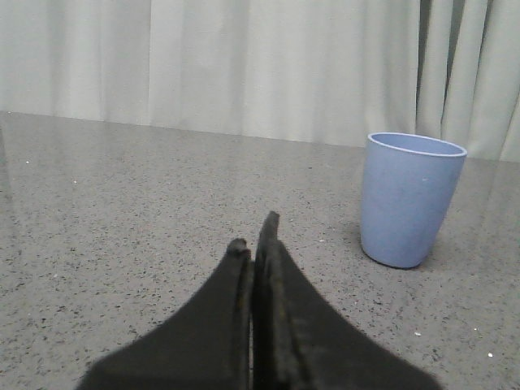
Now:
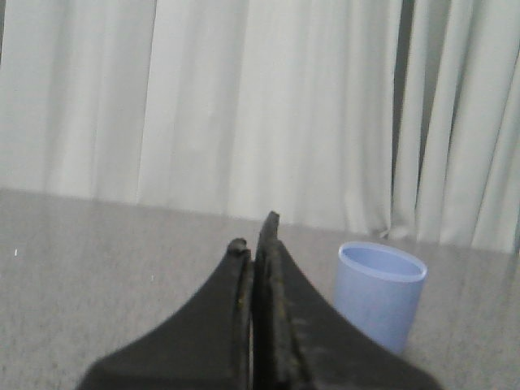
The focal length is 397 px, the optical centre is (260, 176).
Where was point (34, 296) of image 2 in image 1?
[49, 202]
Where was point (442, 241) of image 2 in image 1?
[469, 153]
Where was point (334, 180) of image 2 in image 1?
[355, 93]
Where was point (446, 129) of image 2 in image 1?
[479, 29]
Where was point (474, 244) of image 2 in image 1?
[503, 156]
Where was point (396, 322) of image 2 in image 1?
[430, 208]
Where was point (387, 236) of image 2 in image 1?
hidden
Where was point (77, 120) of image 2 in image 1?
[79, 37]
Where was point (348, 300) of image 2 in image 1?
[378, 187]
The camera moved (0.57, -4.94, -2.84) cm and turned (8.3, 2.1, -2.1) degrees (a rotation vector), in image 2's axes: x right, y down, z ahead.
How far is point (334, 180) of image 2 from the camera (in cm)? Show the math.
Match in image 1: (355, 93)
Lens distortion: small
Without the rotation = (355, 93) rotated by (-8.3, -2.1, 2.1) degrees = (340, 155)
Disparity in y = 155 - 180 = -25 px
Pixels from centre = 155 - 176 = -21 px
Depth = (focal length × move down - pixels from centre × move ahead) / disparity = (397 × (-4.94) - (-21) × (-2.84)) / (-25) = (-1961.18 - 59.64) / (-25) = -2020.82 / (-25) = 80.8 cm
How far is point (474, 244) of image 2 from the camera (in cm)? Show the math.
Match in image 1: (503, 156)
Lens distortion: small
Without the rotation = (503, 156) rotated by (-8.3, -2.1, 2.1) degrees = (484, 222)
Disparity in y = 222 - 244 = -22 px
Pixels from centre = 222 - 176 = 46 px
Depth = (focal length × move down - pixels from centre × move ahead) / disparity = (397 × (-4.94) - 46 × (-2.84)) / (-22) = (-1961.18 - (-130.64)) / (-22) = -1830.54 / (-22) = 83.2 cm
